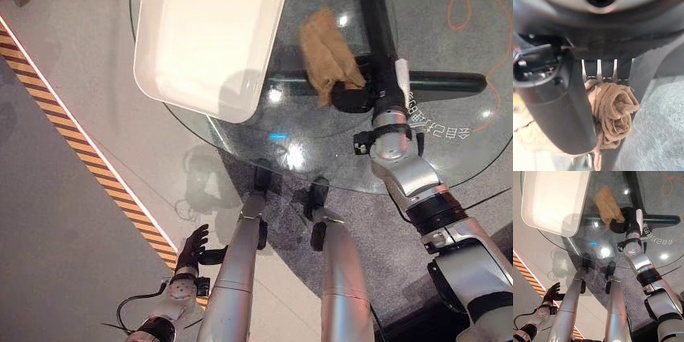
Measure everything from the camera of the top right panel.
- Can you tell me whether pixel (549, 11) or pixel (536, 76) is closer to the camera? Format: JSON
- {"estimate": "pixel (549, 11)"}
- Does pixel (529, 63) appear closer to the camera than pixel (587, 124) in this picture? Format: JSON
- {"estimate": true}
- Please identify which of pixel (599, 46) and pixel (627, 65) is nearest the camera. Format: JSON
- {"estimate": "pixel (599, 46)"}
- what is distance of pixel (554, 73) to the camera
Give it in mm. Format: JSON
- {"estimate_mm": 64}
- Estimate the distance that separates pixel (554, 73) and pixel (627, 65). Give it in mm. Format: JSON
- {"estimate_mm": 75}
